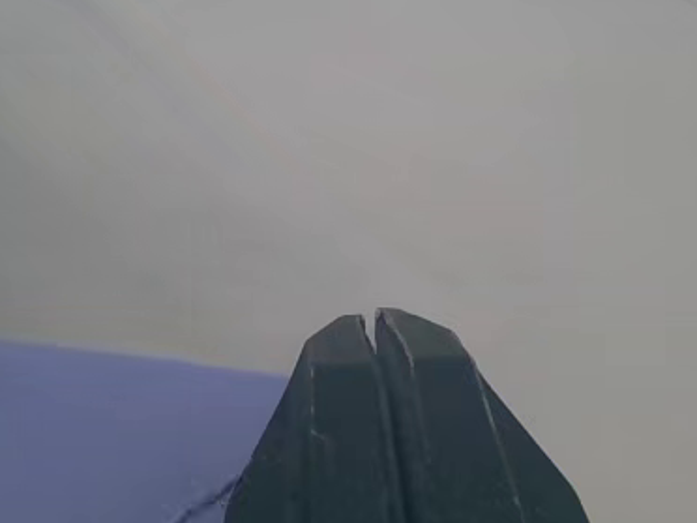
[request] Tell which is farther away: the spot at pixel (x=424, y=360) or the spot at pixel (x=192, y=366). Answer in a sentence.
[reply] From the camera's viewpoint, the farther of the spot at pixel (x=424, y=360) and the spot at pixel (x=192, y=366) is the spot at pixel (x=192, y=366).
[request] Distance from camera to the spot at pixel (x=263, y=492): does it exceed 10 centimetres? Yes or no?
[reply] no
[request] What's the spatial distance between the spot at pixel (x=14, y=343) and the spot at pixel (x=504, y=430), in centimetres? Answer in a sentence.
[reply] The real-world distance between the spot at pixel (x=14, y=343) and the spot at pixel (x=504, y=430) is approximately 7.2 centimetres.
